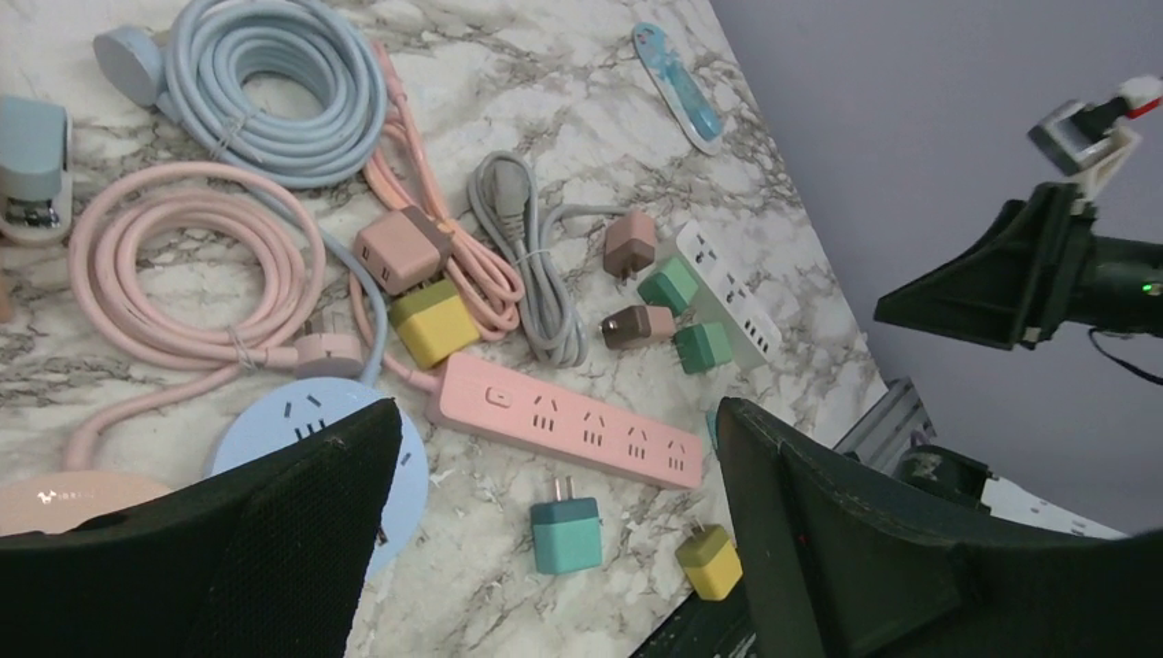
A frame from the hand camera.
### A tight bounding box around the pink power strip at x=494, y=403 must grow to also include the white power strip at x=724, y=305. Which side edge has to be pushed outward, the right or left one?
Right.

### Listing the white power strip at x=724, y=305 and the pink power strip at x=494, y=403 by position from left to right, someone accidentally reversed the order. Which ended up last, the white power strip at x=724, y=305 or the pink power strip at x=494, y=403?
The pink power strip.

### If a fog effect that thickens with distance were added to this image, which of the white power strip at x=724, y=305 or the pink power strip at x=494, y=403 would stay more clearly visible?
The pink power strip.

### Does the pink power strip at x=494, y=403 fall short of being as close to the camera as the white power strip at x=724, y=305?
No.

